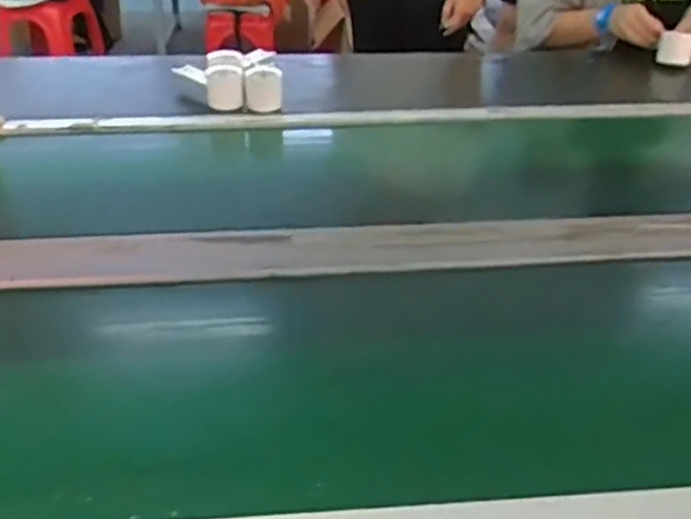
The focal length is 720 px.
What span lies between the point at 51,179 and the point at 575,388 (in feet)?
2.897

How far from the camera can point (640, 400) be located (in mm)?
1097

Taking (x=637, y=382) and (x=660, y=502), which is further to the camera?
(x=637, y=382)

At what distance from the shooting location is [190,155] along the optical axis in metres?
1.164

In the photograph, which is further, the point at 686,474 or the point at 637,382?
the point at 686,474

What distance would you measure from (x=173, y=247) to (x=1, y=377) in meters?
0.243

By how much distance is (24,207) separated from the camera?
1.129 meters

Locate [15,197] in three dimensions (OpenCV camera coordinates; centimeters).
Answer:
(-52.9, -9.9, 112.0)

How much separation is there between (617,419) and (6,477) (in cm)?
92.2

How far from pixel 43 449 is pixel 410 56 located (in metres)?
1.758

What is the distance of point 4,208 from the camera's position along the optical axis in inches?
44.15

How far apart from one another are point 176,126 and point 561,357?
0.697m

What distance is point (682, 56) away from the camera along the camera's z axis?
60.28 inches

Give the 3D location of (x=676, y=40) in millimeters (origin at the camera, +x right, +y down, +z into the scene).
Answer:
(699, -463, 1558)

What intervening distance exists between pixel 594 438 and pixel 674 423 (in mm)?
127

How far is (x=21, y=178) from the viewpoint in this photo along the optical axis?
111.1 cm

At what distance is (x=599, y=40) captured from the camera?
5.470 ft

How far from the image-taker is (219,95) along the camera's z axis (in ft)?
3.853

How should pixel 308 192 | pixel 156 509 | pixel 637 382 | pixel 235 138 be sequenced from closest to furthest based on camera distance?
1. pixel 156 509
2. pixel 637 382
3. pixel 235 138
4. pixel 308 192

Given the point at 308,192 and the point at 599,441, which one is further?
the point at 308,192

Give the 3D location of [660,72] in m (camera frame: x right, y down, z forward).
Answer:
(0.637, -0.379, 1.493)

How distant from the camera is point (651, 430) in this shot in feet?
3.768

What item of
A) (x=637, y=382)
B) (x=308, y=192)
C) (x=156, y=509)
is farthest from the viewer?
(x=308, y=192)
